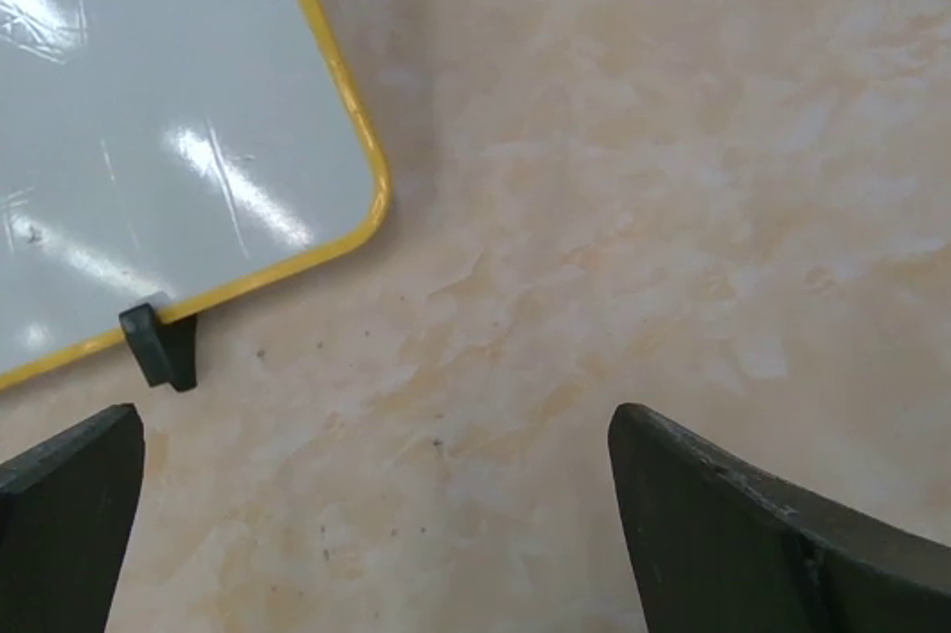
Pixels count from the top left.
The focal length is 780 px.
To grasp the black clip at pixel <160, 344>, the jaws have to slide left.
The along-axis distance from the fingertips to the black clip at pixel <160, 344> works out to 9.9 cm.
